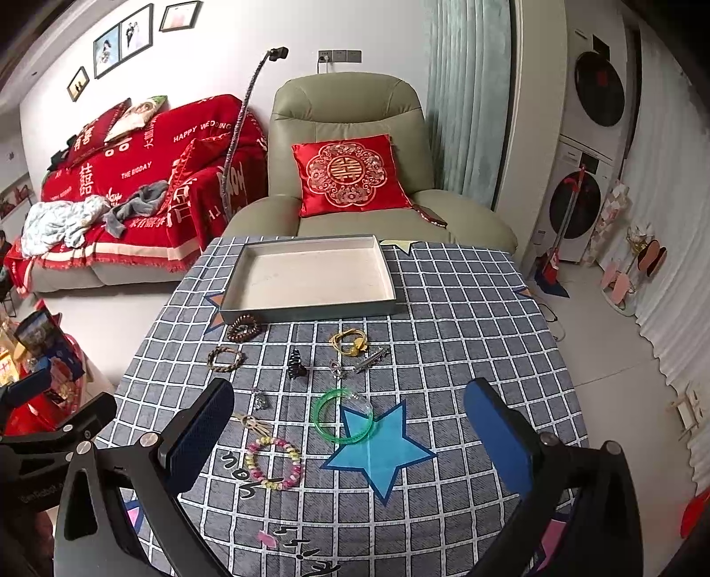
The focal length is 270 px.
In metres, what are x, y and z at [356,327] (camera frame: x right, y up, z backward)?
(0.013, -0.039, -0.434)

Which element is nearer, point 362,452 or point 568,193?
point 362,452

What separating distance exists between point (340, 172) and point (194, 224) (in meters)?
0.601

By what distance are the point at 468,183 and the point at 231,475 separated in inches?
49.64

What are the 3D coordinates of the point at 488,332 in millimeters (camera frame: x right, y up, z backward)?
(239, -50, -419)

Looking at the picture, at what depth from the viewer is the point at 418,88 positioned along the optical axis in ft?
4.143

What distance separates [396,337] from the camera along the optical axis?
0.419 metres

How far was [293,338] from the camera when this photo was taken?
41.9 cm

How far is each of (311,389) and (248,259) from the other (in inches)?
13.50

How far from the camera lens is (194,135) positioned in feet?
3.901

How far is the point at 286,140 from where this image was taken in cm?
105.9

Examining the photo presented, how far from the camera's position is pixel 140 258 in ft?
3.300

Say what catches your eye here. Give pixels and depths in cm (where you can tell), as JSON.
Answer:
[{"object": "empty shallow tray", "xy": [311, 311], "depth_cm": 42.8}, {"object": "bar clip", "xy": [372, 358], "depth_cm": 38.7}, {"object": "braided bracelet", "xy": [225, 357]}, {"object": "green bangle", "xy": [344, 415]}, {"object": "black clip", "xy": [295, 365], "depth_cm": 35.8}, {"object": "pastel bead bracelet", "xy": [273, 460]}]

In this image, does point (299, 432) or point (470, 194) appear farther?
point (470, 194)

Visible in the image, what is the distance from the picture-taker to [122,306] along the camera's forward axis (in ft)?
4.079

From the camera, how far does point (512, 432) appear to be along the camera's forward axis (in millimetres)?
69

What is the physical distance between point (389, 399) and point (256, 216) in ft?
2.463

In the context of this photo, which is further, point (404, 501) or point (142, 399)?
point (142, 399)
